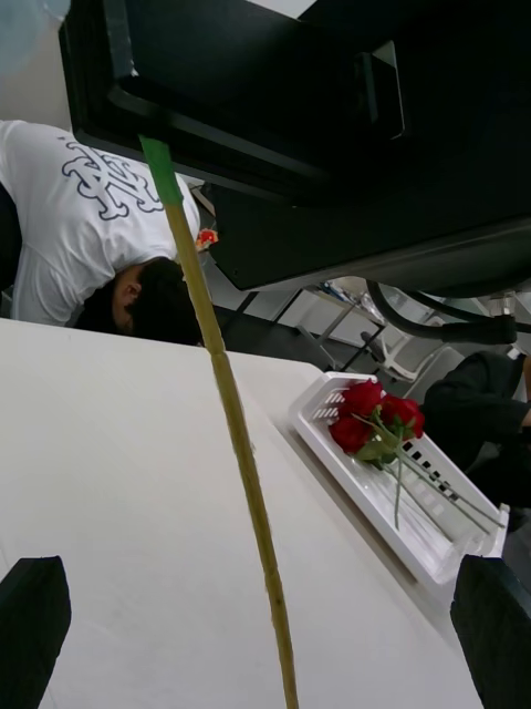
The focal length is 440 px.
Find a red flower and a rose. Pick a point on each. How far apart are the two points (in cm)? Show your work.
Red flower: pixel (351, 434), depth ≈ 78.7 cm
Rose: pixel (365, 397), depth ≈ 78.8 cm
Offset in the image plane ≈ 7.3 cm
Depth offset = 78.8 − 78.7 = 0.1 cm
Straight-line distance = √(offset in the image plane² + depth offset²) = √(7.3² + 0.1²) = 7.3 cm
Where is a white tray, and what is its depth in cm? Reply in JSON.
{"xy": [436, 557], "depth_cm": 72.5}
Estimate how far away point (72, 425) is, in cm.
44.3
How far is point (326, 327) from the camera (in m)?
4.259
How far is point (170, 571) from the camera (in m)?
0.385
